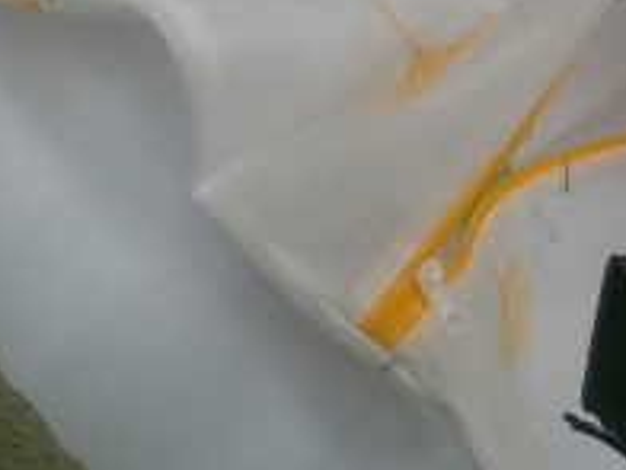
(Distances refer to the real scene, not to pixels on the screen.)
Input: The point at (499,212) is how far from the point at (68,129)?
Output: 17.9 centimetres
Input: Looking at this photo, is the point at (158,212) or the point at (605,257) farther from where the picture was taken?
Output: The point at (605,257)
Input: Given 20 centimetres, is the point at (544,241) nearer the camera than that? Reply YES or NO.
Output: NO
